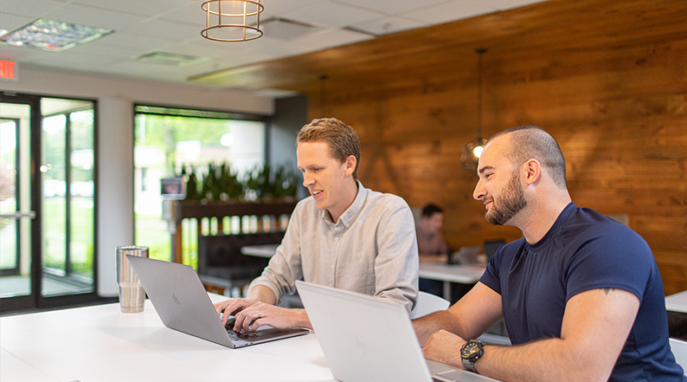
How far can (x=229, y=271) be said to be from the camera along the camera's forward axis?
527 cm

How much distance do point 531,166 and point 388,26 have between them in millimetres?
2814

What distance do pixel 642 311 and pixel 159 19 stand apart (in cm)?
350

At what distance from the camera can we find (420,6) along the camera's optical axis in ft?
11.6

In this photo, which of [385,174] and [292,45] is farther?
[385,174]

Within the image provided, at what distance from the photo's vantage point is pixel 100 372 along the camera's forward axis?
137cm

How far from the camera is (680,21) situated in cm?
379

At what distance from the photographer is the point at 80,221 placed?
20.3ft

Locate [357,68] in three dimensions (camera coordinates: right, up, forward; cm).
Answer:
(14, 119, 556)

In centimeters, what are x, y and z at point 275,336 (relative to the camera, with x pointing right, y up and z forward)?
(-20, -42, 164)

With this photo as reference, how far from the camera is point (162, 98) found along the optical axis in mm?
6605

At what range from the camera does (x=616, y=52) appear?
4.57m

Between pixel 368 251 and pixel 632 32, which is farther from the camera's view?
pixel 632 32

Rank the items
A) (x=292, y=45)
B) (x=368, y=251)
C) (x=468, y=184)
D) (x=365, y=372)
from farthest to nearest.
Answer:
(x=468, y=184) > (x=292, y=45) > (x=368, y=251) > (x=365, y=372)

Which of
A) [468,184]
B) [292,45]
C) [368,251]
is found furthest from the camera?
[468,184]

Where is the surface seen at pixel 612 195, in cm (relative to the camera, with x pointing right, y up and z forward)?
(219, -4, 466)

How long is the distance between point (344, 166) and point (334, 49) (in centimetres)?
284

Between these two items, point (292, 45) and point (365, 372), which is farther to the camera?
point (292, 45)

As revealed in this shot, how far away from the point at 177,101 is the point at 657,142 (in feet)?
16.4

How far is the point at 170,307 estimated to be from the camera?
1.71 metres

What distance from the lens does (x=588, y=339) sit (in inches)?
45.6

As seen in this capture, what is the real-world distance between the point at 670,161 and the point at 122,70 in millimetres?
5034

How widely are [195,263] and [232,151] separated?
176 centimetres
